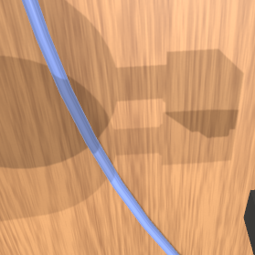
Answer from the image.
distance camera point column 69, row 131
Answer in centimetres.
15.3
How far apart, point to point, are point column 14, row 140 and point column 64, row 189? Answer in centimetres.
3.3
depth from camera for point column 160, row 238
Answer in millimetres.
191
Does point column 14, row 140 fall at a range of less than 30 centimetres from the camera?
yes
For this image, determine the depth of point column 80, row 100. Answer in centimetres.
14.4
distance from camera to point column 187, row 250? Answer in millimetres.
206
